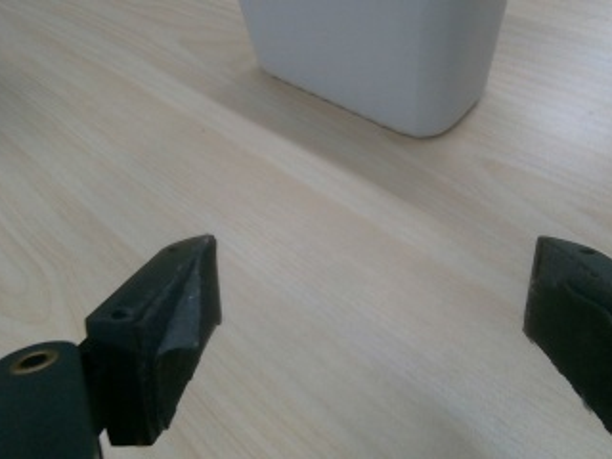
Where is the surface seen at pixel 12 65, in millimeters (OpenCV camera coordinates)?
(-220, -123, 326)

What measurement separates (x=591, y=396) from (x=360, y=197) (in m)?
0.144

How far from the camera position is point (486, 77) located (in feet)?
0.728

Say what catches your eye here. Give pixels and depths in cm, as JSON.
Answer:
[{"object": "holder", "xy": [379, 52], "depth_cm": 19.0}]

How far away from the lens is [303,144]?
0.771ft

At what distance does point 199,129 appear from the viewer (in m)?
0.254

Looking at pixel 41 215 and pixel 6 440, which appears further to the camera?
pixel 41 215

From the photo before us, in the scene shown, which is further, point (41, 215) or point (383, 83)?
point (41, 215)

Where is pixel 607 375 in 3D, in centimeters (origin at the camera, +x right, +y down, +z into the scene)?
(5.4, 2.6, 7.0)

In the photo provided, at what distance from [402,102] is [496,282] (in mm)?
97

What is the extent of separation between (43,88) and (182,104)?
0.368 feet

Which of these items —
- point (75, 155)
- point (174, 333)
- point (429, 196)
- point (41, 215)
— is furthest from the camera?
point (75, 155)

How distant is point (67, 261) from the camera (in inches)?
8.34

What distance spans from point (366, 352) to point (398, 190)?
84 mm

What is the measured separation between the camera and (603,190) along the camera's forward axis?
0.618 ft

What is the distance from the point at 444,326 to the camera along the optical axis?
6.47 inches

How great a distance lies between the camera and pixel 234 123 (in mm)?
253

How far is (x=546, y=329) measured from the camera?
0.286 ft
